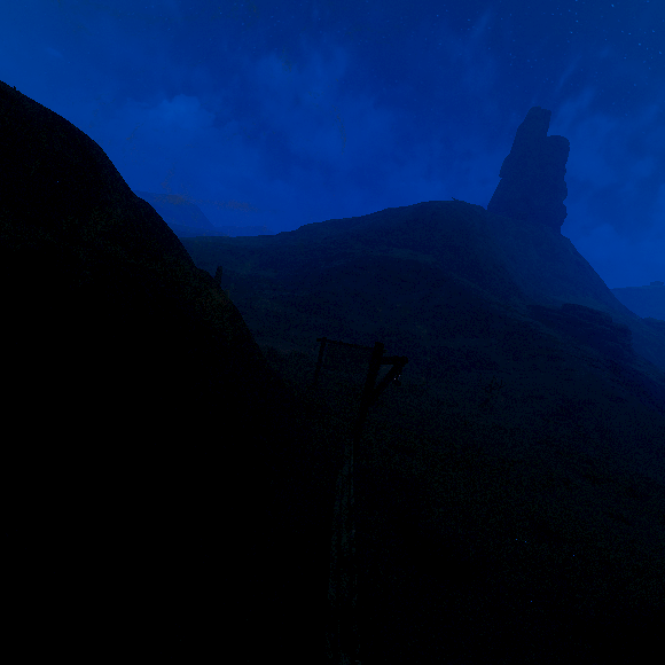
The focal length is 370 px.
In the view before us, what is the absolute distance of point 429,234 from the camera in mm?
51757

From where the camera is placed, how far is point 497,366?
29.2 metres

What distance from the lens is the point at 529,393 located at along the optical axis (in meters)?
24.7

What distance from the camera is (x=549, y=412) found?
71.5 feet

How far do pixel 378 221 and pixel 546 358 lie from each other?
34.1 metres

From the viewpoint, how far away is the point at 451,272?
44907 millimetres

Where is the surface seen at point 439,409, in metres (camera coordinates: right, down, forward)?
(5.02, 3.63, 17.23)

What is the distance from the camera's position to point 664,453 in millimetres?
18627

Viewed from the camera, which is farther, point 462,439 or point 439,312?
point 439,312

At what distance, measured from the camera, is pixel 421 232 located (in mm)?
53131

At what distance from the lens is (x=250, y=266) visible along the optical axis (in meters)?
49.0

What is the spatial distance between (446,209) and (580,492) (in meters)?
53.0

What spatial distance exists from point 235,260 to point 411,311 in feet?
83.4

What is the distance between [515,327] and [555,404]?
13001 mm

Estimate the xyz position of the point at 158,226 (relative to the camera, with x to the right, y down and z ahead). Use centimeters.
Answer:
(-690, -421, 1453)

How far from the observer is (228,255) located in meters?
50.8

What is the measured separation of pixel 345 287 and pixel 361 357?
2340 cm

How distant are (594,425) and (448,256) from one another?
33.1 metres

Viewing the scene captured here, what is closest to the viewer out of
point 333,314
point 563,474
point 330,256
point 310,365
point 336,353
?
point 563,474

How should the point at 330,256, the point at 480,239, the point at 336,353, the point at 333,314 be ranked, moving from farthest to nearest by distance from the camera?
the point at 480,239 > the point at 330,256 > the point at 333,314 > the point at 336,353

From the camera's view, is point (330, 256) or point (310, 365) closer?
point (310, 365)

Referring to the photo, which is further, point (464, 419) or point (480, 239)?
point (480, 239)

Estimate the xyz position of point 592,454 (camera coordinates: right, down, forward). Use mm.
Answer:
(11098, 5218, 15768)
